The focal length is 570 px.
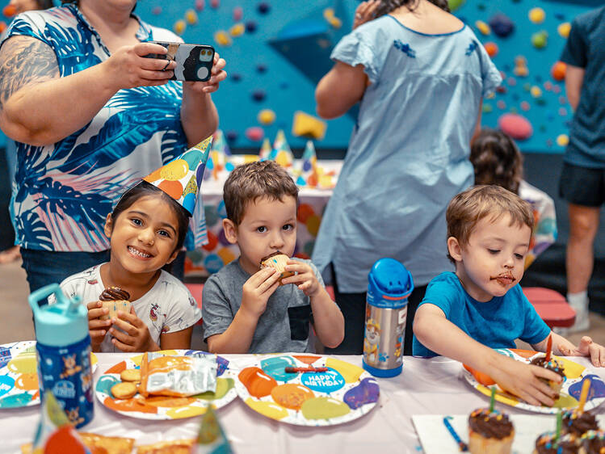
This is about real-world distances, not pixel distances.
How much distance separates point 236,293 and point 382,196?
2.45ft

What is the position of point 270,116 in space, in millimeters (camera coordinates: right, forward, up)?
(-377, 6781, 1318)

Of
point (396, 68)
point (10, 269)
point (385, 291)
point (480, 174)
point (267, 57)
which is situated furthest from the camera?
point (267, 57)

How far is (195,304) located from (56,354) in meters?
0.71

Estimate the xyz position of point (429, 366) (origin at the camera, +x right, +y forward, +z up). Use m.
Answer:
(0.28, 1.26, -0.31)

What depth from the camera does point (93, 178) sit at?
5.18 feet

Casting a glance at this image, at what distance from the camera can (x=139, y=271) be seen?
1428mm

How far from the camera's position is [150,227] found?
1.44m

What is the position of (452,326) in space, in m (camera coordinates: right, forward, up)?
(0.32, 1.22, -0.21)

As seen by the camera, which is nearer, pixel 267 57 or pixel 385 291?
pixel 385 291

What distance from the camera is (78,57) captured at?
1541 millimetres

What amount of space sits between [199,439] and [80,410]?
1.17ft

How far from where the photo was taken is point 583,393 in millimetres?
1024

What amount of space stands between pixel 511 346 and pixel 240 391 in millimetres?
775

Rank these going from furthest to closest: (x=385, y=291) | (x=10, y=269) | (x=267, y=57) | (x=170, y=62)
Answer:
(x=267, y=57)
(x=10, y=269)
(x=170, y=62)
(x=385, y=291)

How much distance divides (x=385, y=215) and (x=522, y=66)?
5.51 meters

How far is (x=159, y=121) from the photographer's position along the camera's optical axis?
1.64 metres

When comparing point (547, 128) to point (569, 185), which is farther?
point (547, 128)

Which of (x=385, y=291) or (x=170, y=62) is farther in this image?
(x=170, y=62)

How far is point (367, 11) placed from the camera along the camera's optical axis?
2100mm

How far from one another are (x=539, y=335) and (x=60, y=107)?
1.35 meters

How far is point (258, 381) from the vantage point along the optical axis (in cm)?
114

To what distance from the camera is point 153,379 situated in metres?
1.10
